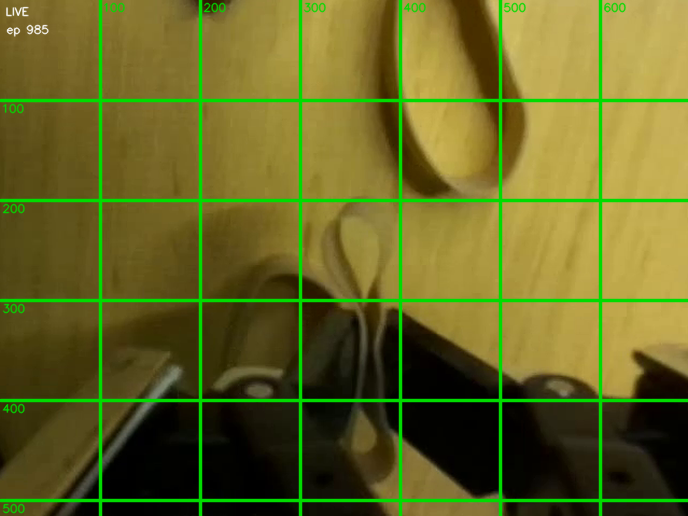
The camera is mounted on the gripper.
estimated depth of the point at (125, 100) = 0.173m
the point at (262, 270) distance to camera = 0.187m
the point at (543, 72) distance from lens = 0.185m
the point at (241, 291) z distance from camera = 0.191m
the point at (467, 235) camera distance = 0.195m
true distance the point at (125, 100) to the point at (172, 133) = 0.013m
